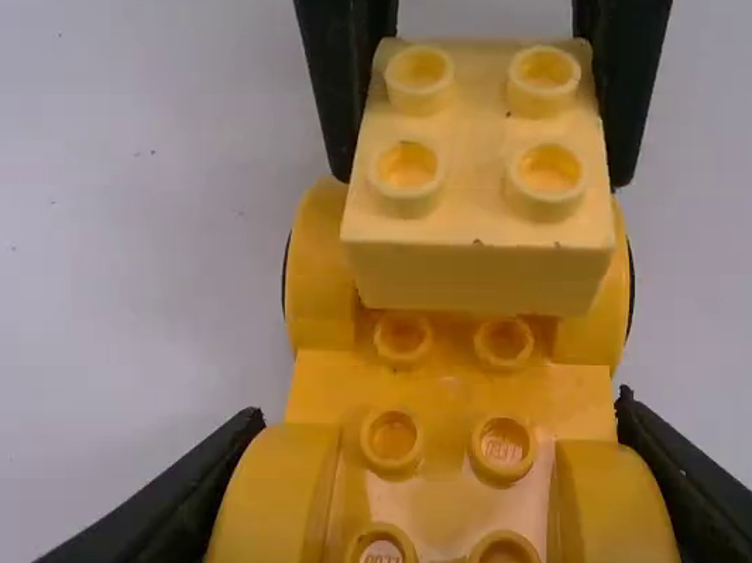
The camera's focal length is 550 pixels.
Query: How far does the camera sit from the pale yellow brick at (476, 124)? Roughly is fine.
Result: 75 mm
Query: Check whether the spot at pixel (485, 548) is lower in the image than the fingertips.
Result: yes
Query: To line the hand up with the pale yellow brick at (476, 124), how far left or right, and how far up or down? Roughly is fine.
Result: right: 5 mm / up: 53 mm
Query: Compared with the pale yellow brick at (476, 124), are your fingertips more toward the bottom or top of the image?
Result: bottom
